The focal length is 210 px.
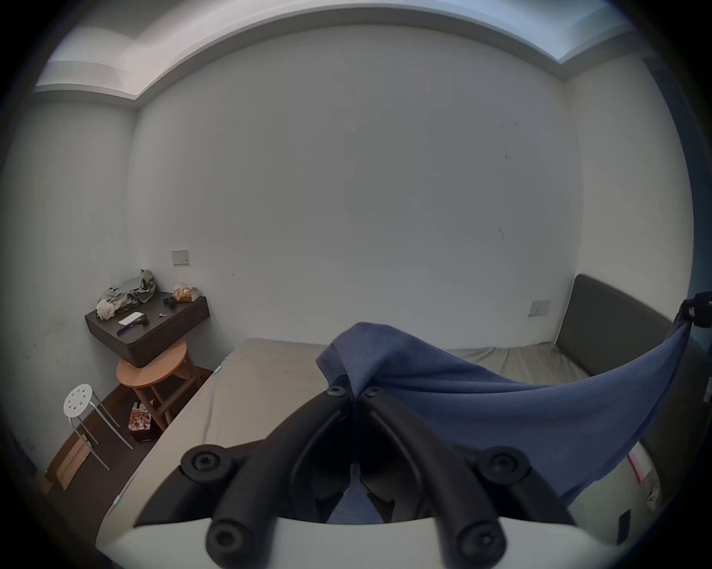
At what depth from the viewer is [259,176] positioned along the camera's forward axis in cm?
85.9

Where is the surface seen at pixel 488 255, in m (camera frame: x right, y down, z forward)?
(0.637, -0.147, 0.879)

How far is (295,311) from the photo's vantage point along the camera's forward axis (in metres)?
1.055

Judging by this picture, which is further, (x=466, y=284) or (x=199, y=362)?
(x=199, y=362)

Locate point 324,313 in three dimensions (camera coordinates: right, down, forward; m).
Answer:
(-0.159, 0.143, 1.045)

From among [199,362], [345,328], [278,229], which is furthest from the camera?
[199,362]

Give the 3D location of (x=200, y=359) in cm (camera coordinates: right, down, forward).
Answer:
(-120.8, 57.4, 128.0)

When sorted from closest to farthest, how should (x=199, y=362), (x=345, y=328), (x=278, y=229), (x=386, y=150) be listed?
(x=386, y=150) → (x=278, y=229) → (x=345, y=328) → (x=199, y=362)

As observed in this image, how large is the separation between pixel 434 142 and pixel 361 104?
0.374 m

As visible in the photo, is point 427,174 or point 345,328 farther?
point 345,328

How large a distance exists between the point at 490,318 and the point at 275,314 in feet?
3.781

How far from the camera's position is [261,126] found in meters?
0.778

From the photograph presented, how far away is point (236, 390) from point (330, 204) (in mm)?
909

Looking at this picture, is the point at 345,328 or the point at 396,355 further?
the point at 345,328

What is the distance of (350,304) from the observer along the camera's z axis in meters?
1.016

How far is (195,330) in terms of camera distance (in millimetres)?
1191

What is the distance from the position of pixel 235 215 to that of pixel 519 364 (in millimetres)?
1680

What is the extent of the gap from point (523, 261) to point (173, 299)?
1973mm

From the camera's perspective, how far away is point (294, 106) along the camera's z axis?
73.9cm

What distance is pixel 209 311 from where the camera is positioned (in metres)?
1.123

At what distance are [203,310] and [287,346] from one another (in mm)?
593

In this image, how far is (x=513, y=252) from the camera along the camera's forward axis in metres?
0.860

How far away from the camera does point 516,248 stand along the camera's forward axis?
33.52 inches
